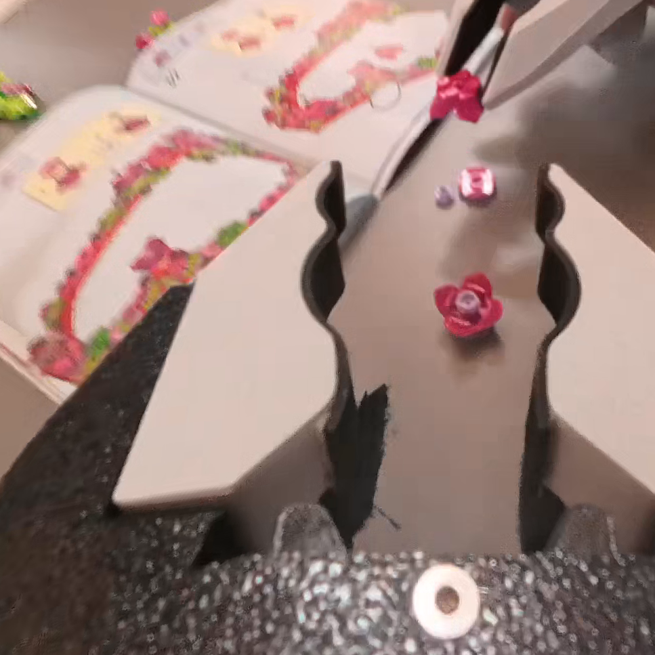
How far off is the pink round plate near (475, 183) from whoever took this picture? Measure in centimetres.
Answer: 21.1 cm
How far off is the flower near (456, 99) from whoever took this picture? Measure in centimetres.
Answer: 17.0 cm
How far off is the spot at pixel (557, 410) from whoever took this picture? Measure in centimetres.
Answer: 7.0 cm
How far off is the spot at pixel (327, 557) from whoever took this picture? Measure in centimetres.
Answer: 5.9 cm
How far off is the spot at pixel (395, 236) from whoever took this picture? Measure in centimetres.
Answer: 21.6 cm
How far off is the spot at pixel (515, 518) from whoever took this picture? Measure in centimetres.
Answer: 16.1 cm
